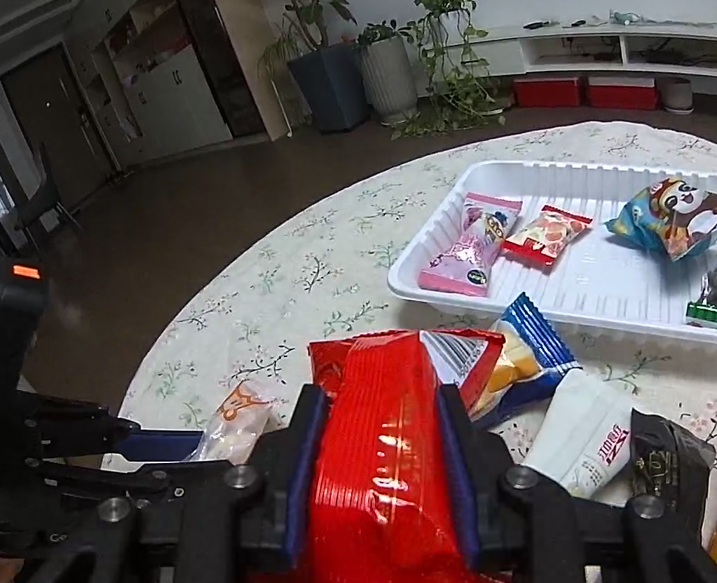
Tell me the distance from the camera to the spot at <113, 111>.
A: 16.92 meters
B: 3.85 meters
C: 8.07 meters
B
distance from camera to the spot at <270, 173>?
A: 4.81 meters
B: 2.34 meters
B
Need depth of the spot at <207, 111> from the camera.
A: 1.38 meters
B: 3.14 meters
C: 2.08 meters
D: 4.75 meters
B
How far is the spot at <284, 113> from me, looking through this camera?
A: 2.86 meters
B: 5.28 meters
A
